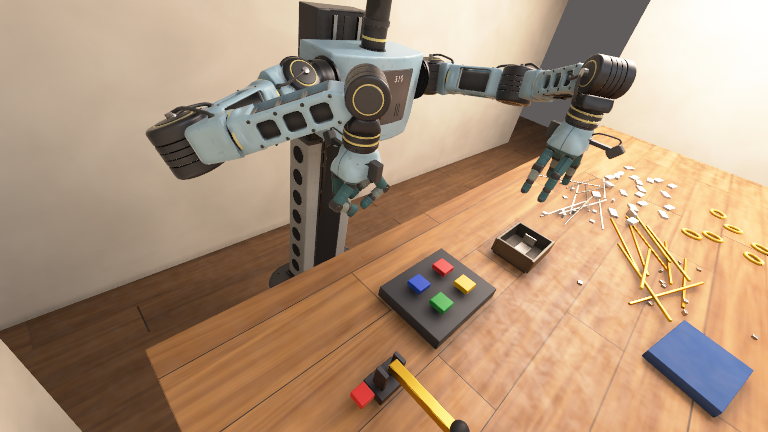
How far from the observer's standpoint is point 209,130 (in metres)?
0.479

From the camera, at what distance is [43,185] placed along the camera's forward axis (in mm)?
1135

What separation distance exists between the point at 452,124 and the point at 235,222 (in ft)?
6.253

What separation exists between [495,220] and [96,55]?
1403 millimetres

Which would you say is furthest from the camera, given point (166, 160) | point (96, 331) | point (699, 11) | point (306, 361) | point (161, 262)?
point (699, 11)

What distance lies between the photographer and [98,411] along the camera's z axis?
44.29 inches

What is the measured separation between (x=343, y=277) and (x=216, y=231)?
1.200 meters

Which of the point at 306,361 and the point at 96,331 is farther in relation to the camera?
the point at 96,331

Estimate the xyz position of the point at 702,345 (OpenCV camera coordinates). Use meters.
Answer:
(0.772, 0.314, 0.803)

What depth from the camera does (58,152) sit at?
3.663 feet

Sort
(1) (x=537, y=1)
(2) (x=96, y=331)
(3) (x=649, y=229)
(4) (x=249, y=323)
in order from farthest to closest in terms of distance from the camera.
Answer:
(1) (x=537, y=1), (2) (x=96, y=331), (3) (x=649, y=229), (4) (x=249, y=323)

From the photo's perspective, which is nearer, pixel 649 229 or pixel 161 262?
pixel 649 229

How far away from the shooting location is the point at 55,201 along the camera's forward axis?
1182 mm

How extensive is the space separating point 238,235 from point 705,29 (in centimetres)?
319.6

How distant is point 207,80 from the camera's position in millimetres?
1317

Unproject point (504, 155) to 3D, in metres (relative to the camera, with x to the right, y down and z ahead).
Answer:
(1.299, -0.652, 3.572)

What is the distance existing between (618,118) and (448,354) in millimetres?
2797

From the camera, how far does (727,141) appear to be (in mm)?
2239

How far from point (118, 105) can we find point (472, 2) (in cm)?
207.8

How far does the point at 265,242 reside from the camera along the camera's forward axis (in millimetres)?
1902

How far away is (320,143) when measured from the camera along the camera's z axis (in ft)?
3.388

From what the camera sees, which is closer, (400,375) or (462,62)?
(400,375)

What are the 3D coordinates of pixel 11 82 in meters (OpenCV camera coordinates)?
(-1.080, -0.387, 0.961)
